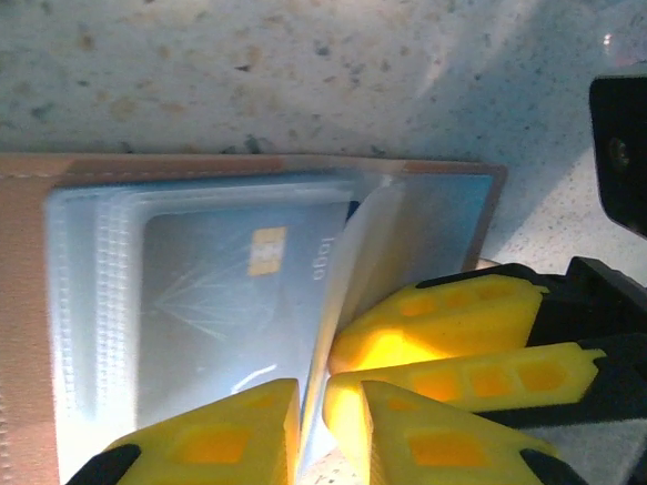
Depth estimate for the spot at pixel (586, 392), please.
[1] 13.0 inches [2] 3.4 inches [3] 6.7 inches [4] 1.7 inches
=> [2]
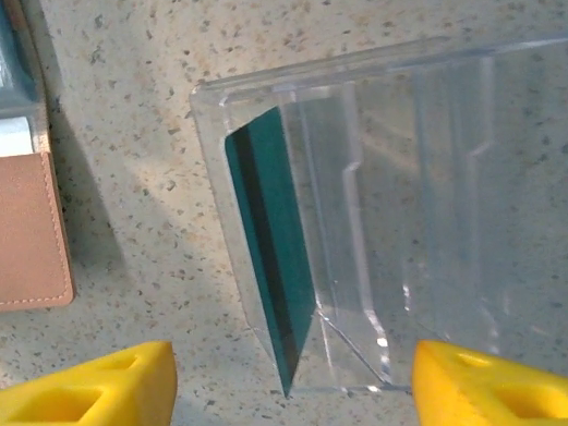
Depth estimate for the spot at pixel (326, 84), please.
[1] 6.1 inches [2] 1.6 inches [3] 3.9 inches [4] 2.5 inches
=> [1]
